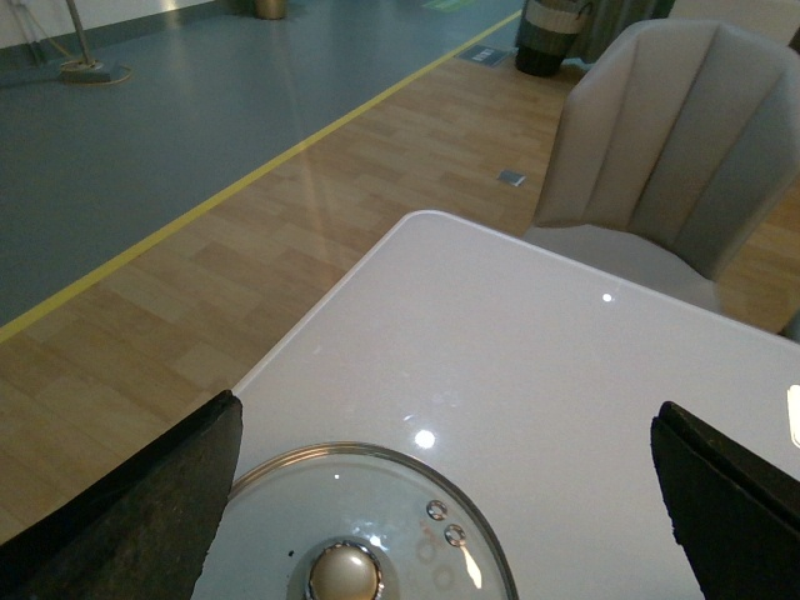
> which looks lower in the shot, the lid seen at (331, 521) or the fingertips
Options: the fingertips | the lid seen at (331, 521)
the lid seen at (331, 521)
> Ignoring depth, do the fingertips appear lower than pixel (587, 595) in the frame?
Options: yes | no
no
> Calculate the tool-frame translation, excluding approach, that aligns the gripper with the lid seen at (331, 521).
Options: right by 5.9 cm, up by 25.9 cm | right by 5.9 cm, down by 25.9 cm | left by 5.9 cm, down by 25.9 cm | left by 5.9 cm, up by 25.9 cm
left by 5.9 cm, down by 25.9 cm
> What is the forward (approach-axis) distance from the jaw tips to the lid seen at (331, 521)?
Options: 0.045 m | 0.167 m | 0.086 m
0.167 m
